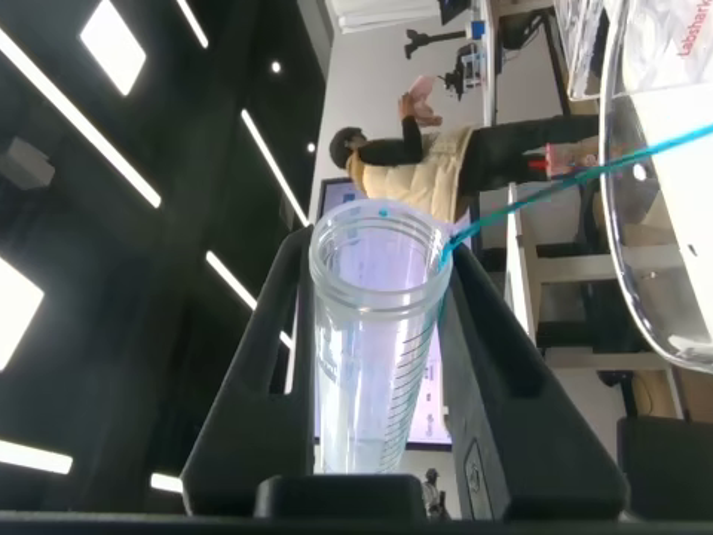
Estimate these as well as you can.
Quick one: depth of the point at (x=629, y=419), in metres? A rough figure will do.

0.64 m

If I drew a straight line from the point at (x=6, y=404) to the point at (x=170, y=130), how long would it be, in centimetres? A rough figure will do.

287 cm

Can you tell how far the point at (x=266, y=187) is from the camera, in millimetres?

6216 mm

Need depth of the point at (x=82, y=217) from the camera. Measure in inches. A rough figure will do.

152 in

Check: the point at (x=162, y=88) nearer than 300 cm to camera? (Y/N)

N

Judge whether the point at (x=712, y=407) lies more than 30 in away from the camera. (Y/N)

Y

